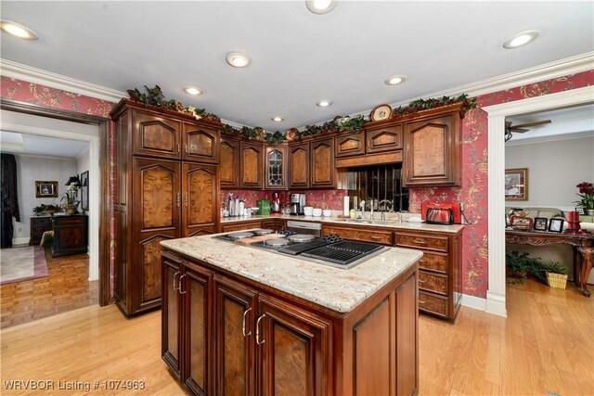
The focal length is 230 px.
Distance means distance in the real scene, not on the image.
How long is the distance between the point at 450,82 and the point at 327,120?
1.81 meters

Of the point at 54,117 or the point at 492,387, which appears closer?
the point at 492,387

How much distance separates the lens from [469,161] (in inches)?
110

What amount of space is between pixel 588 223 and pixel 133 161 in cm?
631

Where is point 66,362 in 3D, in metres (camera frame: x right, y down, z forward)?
(-1.84, 1.31, 1.87)

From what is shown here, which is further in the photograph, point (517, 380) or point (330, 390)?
point (517, 380)

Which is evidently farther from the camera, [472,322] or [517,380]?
[472,322]

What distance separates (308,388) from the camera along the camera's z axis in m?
0.86

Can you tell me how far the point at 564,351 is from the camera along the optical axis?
197cm

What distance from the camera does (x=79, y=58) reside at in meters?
2.14

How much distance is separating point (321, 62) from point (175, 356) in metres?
2.67

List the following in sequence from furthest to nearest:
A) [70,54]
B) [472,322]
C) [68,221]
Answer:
[68,221] > [472,322] > [70,54]

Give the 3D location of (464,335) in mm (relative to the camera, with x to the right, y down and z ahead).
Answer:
(1583, 1298, 2221)

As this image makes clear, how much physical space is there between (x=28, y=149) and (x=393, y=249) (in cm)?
840

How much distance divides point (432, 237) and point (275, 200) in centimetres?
294

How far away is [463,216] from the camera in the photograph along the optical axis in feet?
9.25

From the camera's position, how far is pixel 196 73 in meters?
2.42

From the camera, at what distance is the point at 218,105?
3.27 meters

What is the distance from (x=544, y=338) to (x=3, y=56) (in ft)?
18.1

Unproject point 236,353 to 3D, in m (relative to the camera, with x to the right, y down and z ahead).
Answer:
(-0.30, 0.78, 1.17)

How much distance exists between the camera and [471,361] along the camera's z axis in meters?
1.87

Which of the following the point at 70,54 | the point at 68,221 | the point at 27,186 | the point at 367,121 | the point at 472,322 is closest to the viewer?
the point at 70,54

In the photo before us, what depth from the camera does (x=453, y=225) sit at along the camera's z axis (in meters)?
2.69
